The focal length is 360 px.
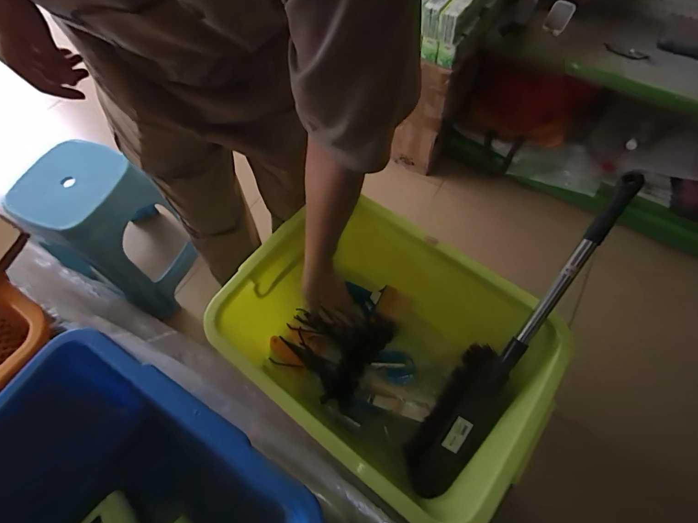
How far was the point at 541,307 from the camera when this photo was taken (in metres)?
0.564

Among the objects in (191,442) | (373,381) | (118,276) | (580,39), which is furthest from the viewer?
(580,39)

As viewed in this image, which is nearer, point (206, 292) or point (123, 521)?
point (123, 521)

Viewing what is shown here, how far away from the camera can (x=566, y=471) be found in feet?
4.316

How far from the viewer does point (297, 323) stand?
85.4cm

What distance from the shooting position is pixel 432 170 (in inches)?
60.83

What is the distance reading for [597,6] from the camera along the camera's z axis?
1.202 m

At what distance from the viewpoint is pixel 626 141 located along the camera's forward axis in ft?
4.380

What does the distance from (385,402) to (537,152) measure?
109.1cm

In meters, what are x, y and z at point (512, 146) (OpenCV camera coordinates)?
(0.617, -0.435, 1.372)

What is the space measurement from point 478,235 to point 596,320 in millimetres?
798

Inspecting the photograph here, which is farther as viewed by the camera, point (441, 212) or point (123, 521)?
point (441, 212)

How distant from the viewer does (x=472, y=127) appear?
1425 mm

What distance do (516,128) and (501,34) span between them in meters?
0.329

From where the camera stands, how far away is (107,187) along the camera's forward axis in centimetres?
97.6

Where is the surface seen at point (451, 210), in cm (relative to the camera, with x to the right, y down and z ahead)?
(43.5, -21.6, 154.9)

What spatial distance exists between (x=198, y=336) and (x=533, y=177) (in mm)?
1308

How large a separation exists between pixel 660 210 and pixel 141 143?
1590 millimetres

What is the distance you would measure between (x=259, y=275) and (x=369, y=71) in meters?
0.426

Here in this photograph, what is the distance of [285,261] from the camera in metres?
0.654

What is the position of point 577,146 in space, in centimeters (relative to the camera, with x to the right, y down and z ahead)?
(78.3, -39.5, 125.3)

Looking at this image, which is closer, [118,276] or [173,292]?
[118,276]

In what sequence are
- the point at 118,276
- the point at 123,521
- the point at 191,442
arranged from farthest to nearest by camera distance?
1. the point at 118,276
2. the point at 191,442
3. the point at 123,521
